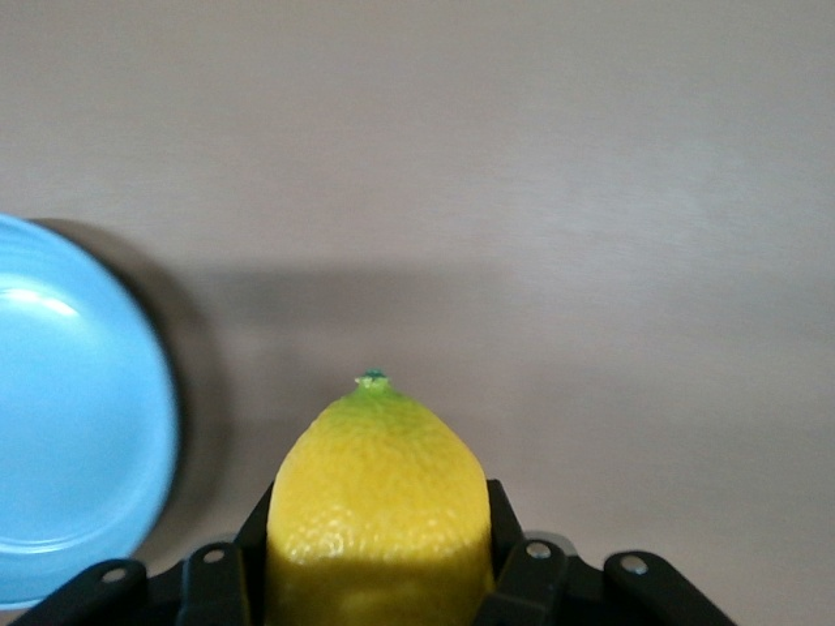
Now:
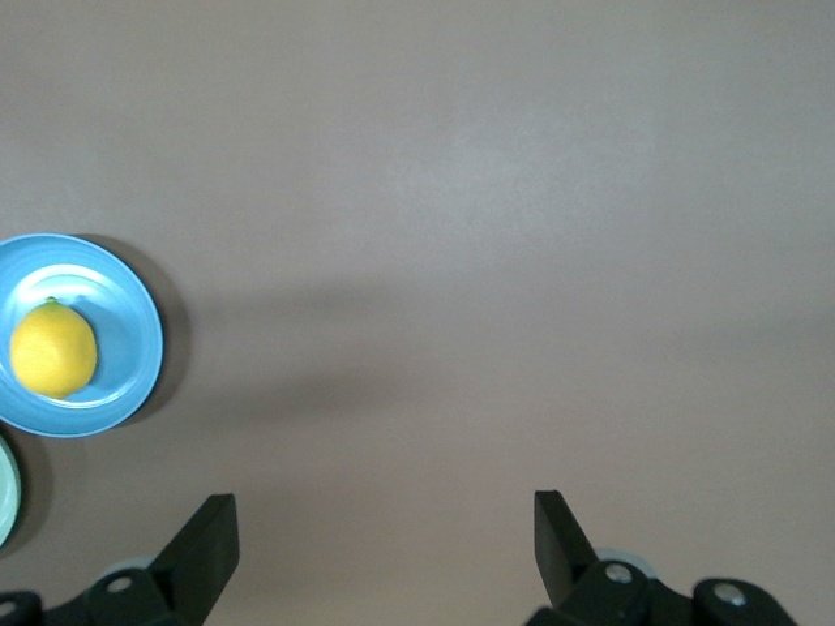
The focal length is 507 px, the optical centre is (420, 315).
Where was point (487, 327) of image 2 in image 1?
[814, 512]
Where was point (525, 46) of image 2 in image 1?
out of view
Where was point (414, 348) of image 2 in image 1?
[654, 530]
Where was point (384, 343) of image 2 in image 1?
[596, 512]
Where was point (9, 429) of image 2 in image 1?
out of view
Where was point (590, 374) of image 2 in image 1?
out of view
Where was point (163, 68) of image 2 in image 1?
out of view
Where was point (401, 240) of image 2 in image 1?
[670, 315]
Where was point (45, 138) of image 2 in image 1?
out of view
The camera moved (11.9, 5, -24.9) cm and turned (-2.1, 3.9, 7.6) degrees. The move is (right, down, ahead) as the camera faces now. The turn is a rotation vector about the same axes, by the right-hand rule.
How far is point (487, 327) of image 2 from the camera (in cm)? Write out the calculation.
Match in image 1: (814, 512)
Lens distortion: small
Without the rotation = (814, 512) rotated by (2.1, -3.9, -7.6) degrees = (777, 434)
Parallax in x = 777 − 487 = 290 px
Pixels from centre = 777 − 420 = 357 px
Depth = (focal length × move right − pixels from centre × move ahead) / parallax = (507 × 11.9 − 357 × (-24.9)) / 290 = (6033.3 − (-8889.3)) / 290 = 14922.6 / 290 = 51.5 cm
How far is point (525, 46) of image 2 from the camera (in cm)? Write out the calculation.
Match in image 1: out of view, so can't triangulate
Depth by eye ≈ 46.8 cm
